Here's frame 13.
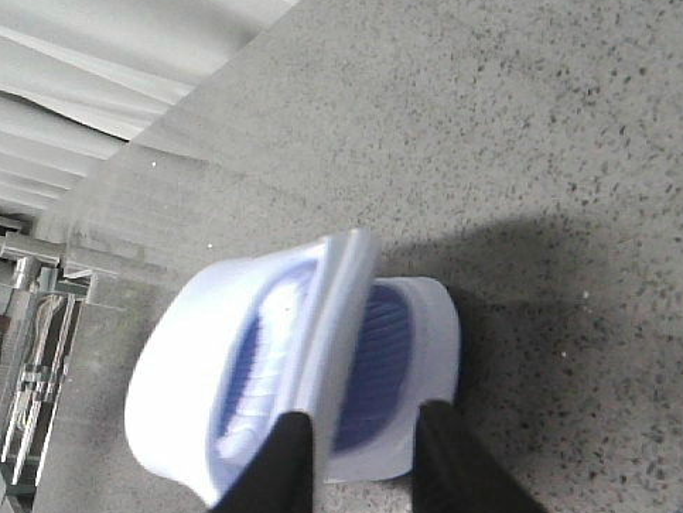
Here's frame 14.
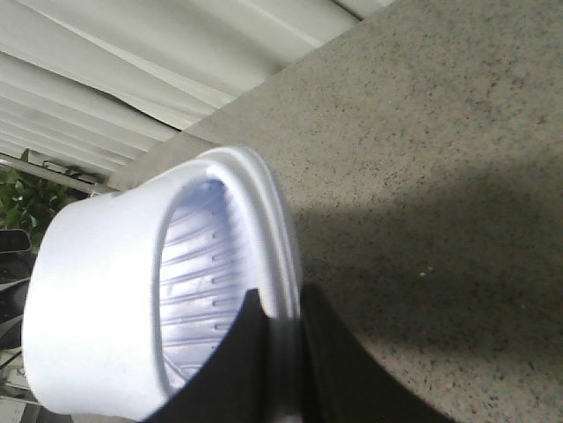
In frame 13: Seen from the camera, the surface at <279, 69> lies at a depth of 0.526 meters.
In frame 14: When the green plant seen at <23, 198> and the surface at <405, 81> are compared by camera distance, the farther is the green plant seen at <23, 198>.
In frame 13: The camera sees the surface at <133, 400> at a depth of 0.251 meters.
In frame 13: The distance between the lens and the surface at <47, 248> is 1.199 meters.
